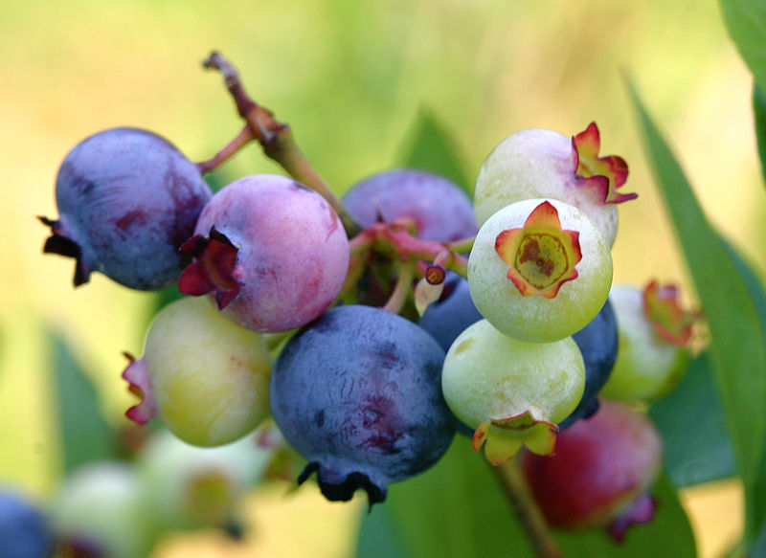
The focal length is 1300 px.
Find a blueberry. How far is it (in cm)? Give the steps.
Pixel: (361, 401)
Endpoints: (336, 307), (384, 499)
Size in the image = sqrt((384 - 336)**2 + (499 - 307)**2) = 198 px
Actual size ~ 1.5 cm
Distance from the camera = focal length * actual size / size in the image = 1300 * 1.5 / 198 = 9.8 cm
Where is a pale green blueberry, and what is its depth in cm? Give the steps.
Pixel: (540, 178)
Endpoints: (483, 163), (615, 205)
Size in the image = sqrt((615 - 483)**2 + (205 - 163)**2) = 139 px
Actual size ~ 1.0 cm
Distance from the camera = focal length * actual size / size in the image = 1300 * 1.0 / 139 = 9.4 cm
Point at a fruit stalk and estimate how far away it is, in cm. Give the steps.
Pixel: (277, 138)
Endpoints: (208, 57), (355, 234)
Size in the image = sqrt((355 - 208)**2 + (234 - 57)**2) = 230 px
Actual size ~ 1.9 cm
Distance from the camera = focal length * actual size / size in the image = 1300 * 1.9 / 230 = 10.7 cm
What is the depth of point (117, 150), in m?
0.101
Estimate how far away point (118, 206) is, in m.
0.100
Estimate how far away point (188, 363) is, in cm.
10.2
